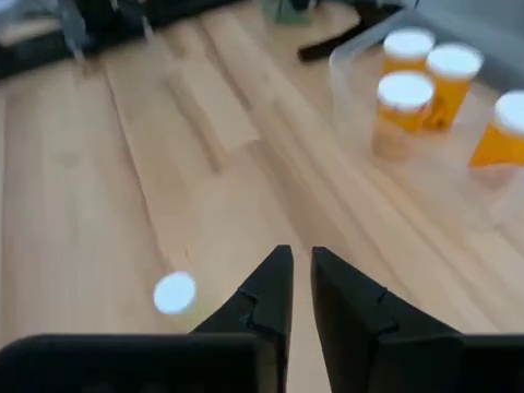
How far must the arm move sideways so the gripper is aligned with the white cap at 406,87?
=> It's 10.6 cm to the right.
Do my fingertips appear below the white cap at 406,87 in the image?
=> Yes.
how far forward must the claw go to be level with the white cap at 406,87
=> 22.3 cm in the pointing direction.
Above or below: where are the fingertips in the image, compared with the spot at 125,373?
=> The fingertips appear above the spot at 125,373 in the image.
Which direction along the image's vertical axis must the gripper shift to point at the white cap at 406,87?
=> Up, as the camera sees it.
